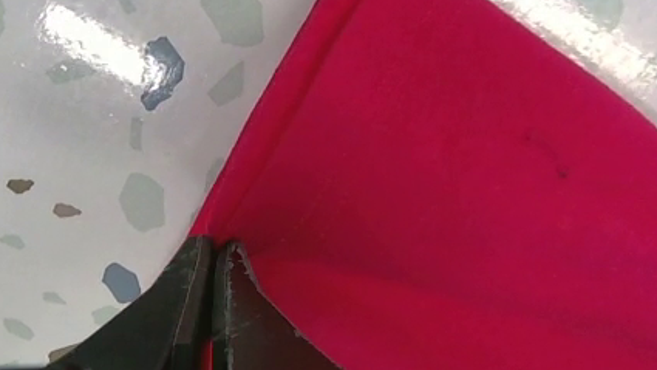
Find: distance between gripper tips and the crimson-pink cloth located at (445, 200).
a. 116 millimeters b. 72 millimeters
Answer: b.
